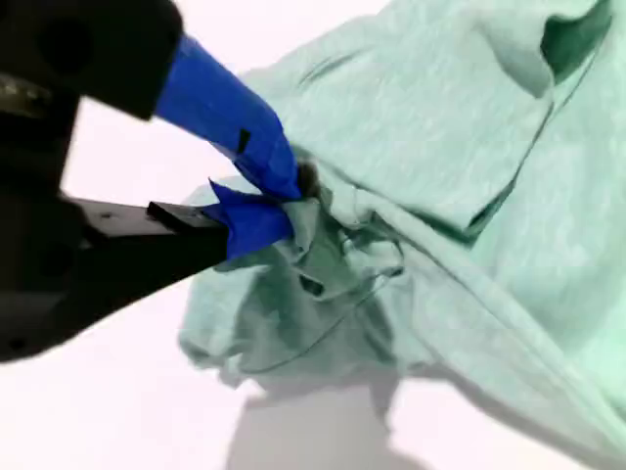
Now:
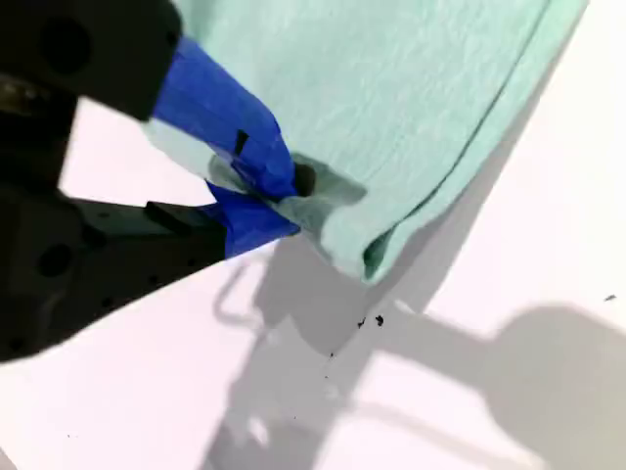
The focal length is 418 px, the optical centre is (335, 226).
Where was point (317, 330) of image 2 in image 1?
out of view
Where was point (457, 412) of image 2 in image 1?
out of view
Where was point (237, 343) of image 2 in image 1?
out of view
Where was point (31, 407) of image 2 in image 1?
out of view
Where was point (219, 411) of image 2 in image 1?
out of view
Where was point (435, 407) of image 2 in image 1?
out of view
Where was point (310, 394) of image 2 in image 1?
out of view
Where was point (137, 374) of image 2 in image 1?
out of view
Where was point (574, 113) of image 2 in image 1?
out of view
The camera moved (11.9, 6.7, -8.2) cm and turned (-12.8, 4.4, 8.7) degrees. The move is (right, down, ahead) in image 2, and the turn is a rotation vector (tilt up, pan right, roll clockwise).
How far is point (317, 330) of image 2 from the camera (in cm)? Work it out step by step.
Match in image 1: out of view, so can't triangulate
Depth by eye ≈ 14.2 cm
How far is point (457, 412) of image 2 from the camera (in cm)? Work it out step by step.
Match in image 1: out of view, so can't triangulate
Depth by eye ≈ 11.7 cm
